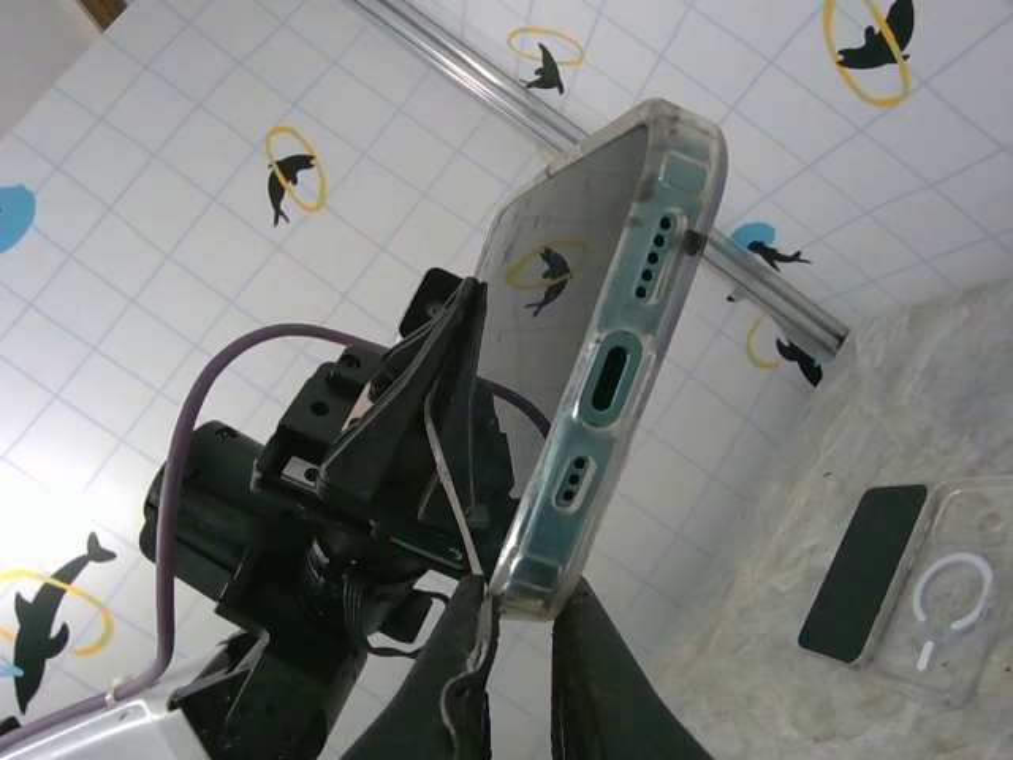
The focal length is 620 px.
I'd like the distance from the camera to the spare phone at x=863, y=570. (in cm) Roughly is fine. 46 centimetres.
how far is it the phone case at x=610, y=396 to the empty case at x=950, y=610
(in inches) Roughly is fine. 17 inches.
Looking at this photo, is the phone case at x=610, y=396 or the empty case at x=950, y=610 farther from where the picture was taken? The empty case.
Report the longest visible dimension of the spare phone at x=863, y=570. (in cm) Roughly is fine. 14 centimetres.
